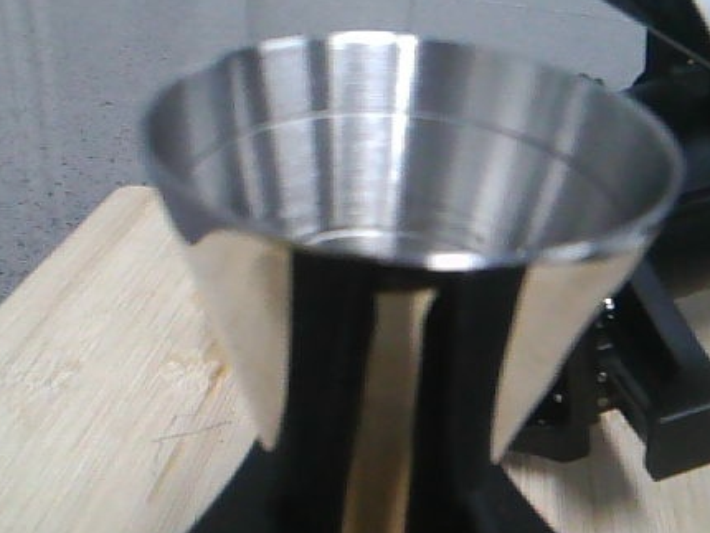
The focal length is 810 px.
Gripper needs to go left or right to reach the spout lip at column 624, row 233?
right
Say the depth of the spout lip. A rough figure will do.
7 centimetres
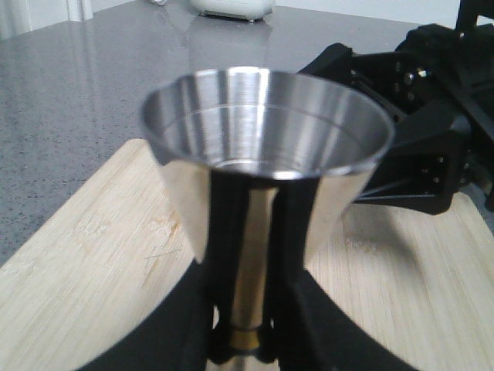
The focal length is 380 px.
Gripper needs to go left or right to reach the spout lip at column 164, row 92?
left
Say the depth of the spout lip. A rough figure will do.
8 centimetres
